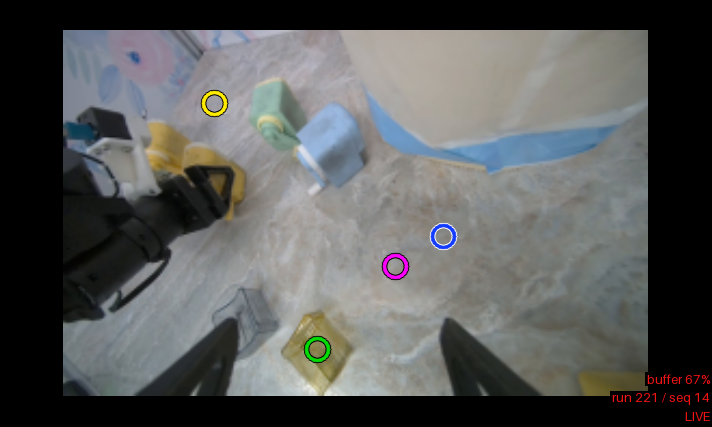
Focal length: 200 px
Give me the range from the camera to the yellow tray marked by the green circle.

Around 23.8 cm.

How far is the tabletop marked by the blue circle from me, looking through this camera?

Around 23.7 cm.

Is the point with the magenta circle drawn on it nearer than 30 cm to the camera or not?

Yes.

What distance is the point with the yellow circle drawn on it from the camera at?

Around 47.9 cm.

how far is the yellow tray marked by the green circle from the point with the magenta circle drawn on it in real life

Around 12.8 cm.

